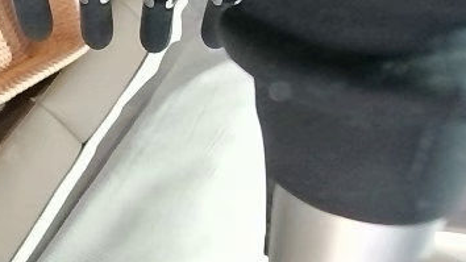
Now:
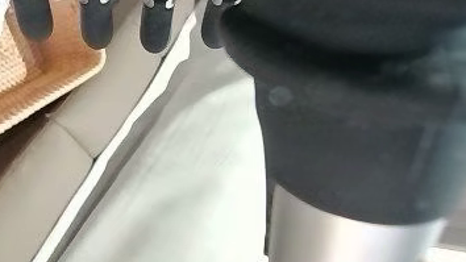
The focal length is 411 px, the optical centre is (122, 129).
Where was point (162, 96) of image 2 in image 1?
[153, 79]
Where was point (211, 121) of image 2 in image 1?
[203, 102]
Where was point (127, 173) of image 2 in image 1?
[116, 157]
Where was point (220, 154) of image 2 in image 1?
[213, 135]
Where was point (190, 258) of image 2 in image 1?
[182, 242]
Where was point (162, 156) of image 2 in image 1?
[153, 138]
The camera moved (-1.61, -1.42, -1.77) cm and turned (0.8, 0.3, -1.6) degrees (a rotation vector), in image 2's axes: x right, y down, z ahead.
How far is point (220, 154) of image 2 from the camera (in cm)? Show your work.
In image 1: (213, 135)
Lens distortion: small
Corrected for the turn = (213, 135) rotated by (-0.8, -0.3, 1.6) degrees = (210, 143)
Parallax in y = 143 - 154 = -11 px
Pixels from centre = 143 - 129 = 14 px
Depth = (focal length * move down - pixels from centre * move ahead) / parallax = (411 * (-1.42) - 14 * (-1.77)) / (-11) = (-583.62 - (-24.78)) / (-11) = -558.84 / (-11) = 50.8 cm
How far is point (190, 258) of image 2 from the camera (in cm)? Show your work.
In image 1: (182, 242)
Lens distortion: small
Corrected for the turn = (182, 242) rotated by (-0.8, -0.3, 1.6) degrees = (177, 250)
Parallax in x = 177 - 190 = -13 px
Pixels from centre = 177 - 122 = 55 px
Depth = (focal length * move right - pixels from centre * move ahead) / parallax = (411 * (-1.61) - 55 * (-1.77)) / (-13) = (-661.71 - (-97.35)) / (-13) = -564.36 / (-13) = 43.4 cm
